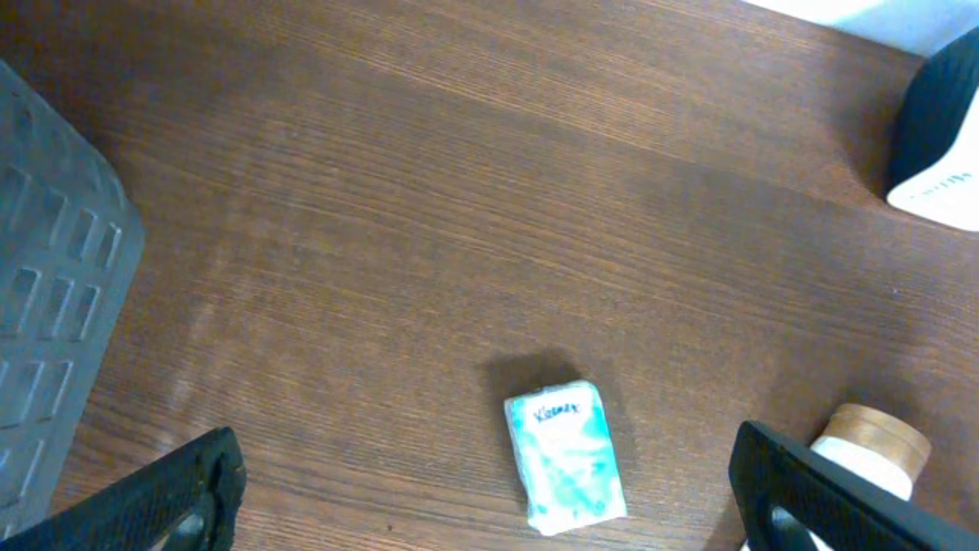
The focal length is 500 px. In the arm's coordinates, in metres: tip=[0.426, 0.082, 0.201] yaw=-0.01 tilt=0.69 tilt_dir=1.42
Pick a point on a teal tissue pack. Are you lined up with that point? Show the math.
Teal tissue pack: pixel (556, 418)
Where the gripper would land if lowered vertically: (449, 409)
Gap right in the picture ≈ 0.059 m
Gap up in the picture ≈ -0.003 m
Picture right, in the arm's axes = (cos(yaw), sin(yaw)) = (cos(-0.01), sin(-0.01)) = (1.000, -0.010)
Picture up, in the arm's axes = (-sin(yaw), cos(yaw)) = (0.010, 1.000)
Move = gap right × picture right + gap up × picture up = 0.059 × (1.000, -0.010) + (-0.003) × (0.010, 1.000) = (0.059, -0.004) m
New position = tip + move = (0.426, 0.082) + (0.059, -0.004) = (0.485, 0.078) m
Length of the move = √(0.059² + (-0.004)²) = 0.059 m
Lined up (within 0.02 m)? 0.059 ≥ 0.02, so no
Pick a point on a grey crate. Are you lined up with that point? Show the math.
Grey crate: pixel (69, 219)
Where the gripper would land if lowered vertically: (449, 409)
Gap right in the picture ≈ -0.169 m
Gap up in the picture ≈ 0.082 m
Picture right, in the arm's axes = (cos(yaw), sin(yaw)) = (cos(-0.01), sin(-0.01)) = (1.000, -0.010)
Picture up, in the arm's axes = (-sin(yaw), cos(yaw)) = (0.010, 1.000)
Move = gap right × picture right + gap up × picture up = -0.169 × (1.000, -0.010) + 0.082 × (0.010, 1.000) = (-0.168, 0.084) m
New position = tip + move = (0.426, 0.082) + (-0.168, 0.084) = (0.258, 0.166) m
Length of the move = √((-0.168)² + 0.084²) = 0.188 m
Lined up (within 0.02 m)? 0.188 ≥ 0.02, so no
